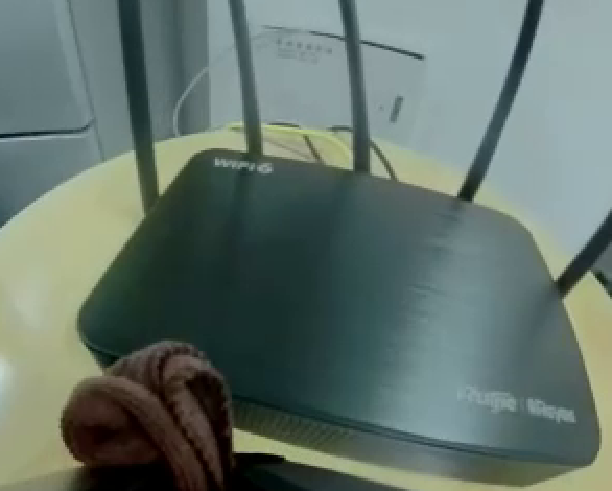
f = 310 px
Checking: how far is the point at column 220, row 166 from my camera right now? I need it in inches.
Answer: It's 8.0in away.
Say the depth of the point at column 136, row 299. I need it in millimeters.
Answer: It's about 118mm away.
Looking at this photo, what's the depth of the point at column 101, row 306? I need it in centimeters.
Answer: The camera is 11.2cm from the point at column 101, row 306.
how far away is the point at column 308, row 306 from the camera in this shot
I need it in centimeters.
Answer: It's roughly 13.7cm from the lens.
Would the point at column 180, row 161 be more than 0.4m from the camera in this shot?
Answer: No
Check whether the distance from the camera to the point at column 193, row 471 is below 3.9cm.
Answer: No
